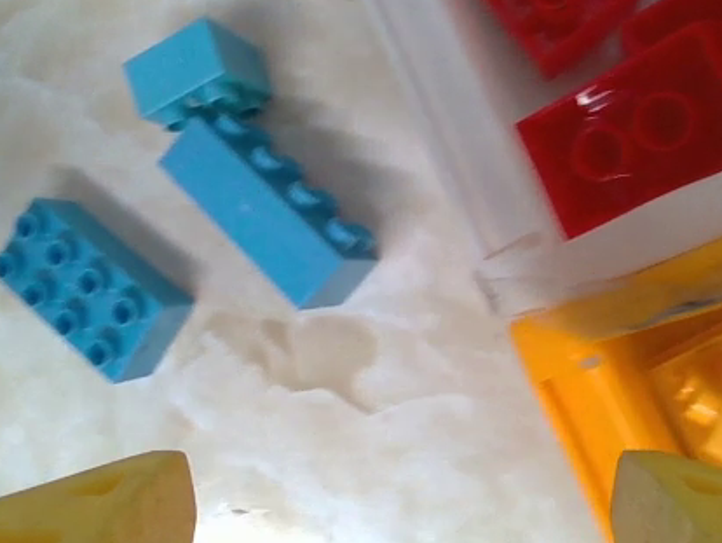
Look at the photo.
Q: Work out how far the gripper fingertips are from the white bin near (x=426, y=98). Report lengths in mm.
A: about 107 mm
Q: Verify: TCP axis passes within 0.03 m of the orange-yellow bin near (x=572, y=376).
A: no
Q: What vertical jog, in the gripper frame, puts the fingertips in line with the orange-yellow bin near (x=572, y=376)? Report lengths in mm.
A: down 25 mm
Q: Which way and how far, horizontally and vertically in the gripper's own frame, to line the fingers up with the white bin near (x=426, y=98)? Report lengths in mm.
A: right 7 mm; up 25 mm
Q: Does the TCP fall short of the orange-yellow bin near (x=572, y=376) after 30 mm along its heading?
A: yes
